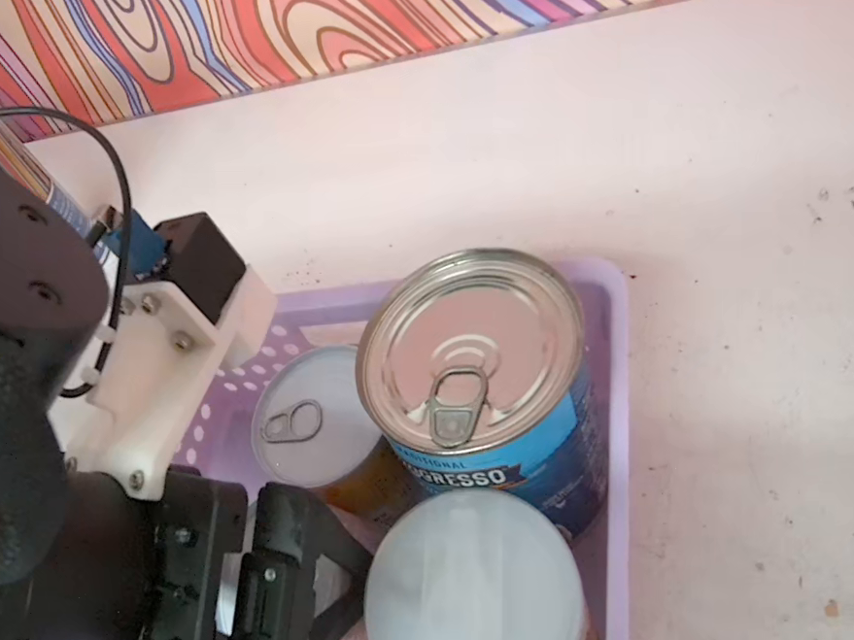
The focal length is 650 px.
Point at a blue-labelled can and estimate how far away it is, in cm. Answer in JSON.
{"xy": [468, 359], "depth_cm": 24.9}
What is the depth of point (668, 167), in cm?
39.3
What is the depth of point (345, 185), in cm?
51.2
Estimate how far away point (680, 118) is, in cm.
40.8
